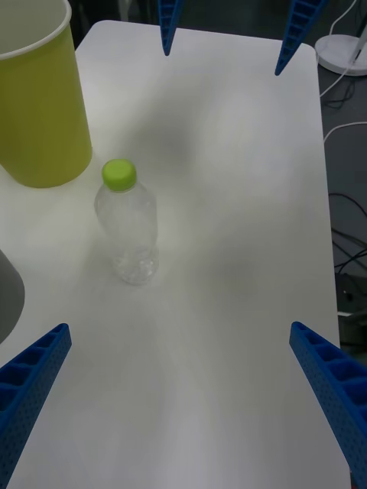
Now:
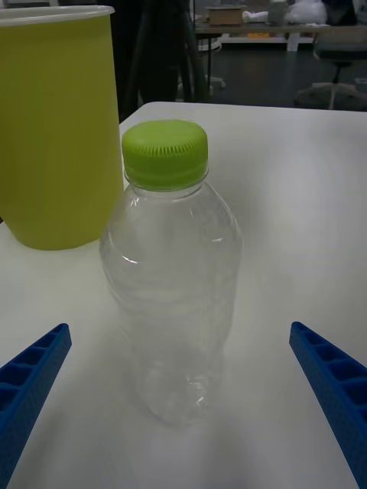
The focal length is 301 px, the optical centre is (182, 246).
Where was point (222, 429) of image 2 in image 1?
[159, 284]
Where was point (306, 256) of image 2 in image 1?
[218, 186]
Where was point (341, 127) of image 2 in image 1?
[271, 62]
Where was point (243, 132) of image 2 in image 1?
[187, 66]
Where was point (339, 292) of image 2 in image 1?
[233, 210]
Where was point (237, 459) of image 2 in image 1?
[166, 296]
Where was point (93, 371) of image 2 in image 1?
[89, 262]
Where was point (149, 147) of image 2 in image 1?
[114, 177]
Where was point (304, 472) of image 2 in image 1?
[197, 298]
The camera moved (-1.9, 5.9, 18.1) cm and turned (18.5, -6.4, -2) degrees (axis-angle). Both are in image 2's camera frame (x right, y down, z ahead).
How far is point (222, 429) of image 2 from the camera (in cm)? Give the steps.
In image 1: (159, 284)
Lens distortion: small
With the camera's turn undone = (159, 284) rotated by (-18.5, 6.4, 2) degrees = (189, 390)
Shift in y = 390 − 429 = -39 px
Pixels from centre = 390 − 246 = 144 px
Depth = (focal length × move down − pixels from centre × move ahead) ÷ shift = (301 × 5.9 − 144 × 18.1) ÷ (-39) = (1775.9 − 2606.4) ÷ (-39) = -830.5 ÷ (-39) = 21.3 cm
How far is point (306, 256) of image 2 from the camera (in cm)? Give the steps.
In image 1: (218, 186)
Lens distortion: small
With the camera's turn undone = (218, 186) rotated by (-18.5, 6.4, 2) degrees = (253, 286)
Shift in x = 253 − 306 = -53 px
Pixels from centre = 253 − 182 = 71 px
Depth = (focal length × move right − pixels from centre × move ahead) ÷ shift = (301 × (-1.9) − 71 × 18.1) ÷ (-53) = (-571.9 − 1285.1) ÷ (-53) = -1857 ÷ (-53) = 35.0 cm
